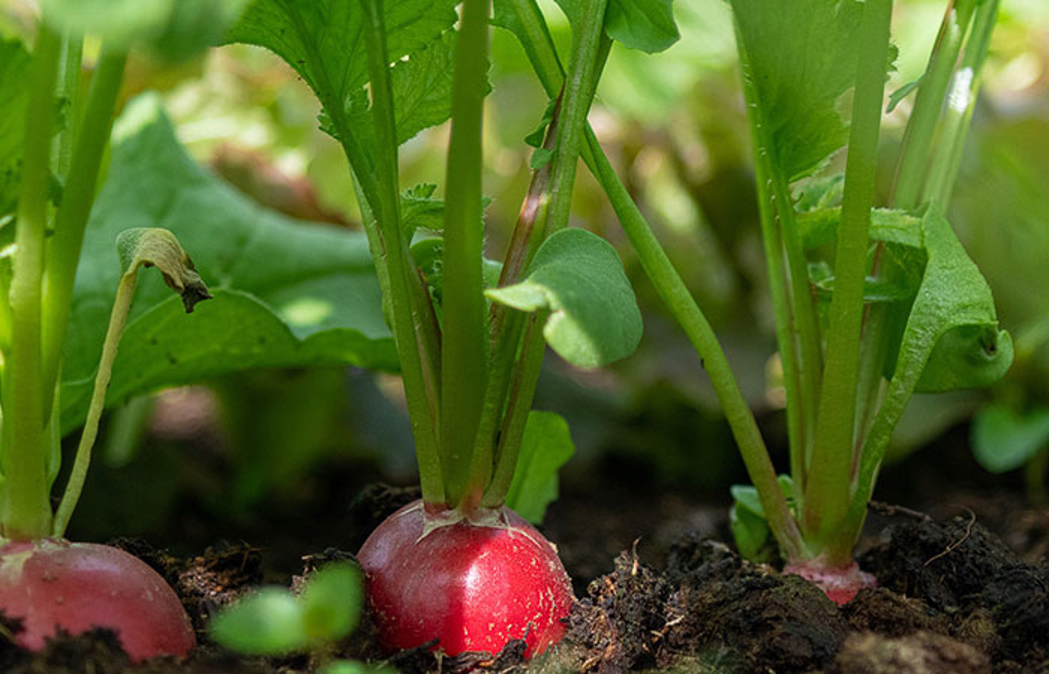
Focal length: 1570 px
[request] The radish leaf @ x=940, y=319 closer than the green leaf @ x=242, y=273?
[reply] yes
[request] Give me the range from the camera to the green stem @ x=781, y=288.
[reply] 24.3 centimeters
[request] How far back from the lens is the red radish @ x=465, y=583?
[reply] 20.1 centimeters
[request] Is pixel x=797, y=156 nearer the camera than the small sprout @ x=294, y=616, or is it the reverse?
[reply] the small sprout @ x=294, y=616
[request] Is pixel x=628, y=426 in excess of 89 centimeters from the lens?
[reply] no
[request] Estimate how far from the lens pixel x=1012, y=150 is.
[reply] 39.4 centimeters
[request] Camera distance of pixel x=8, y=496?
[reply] 19.7 centimeters
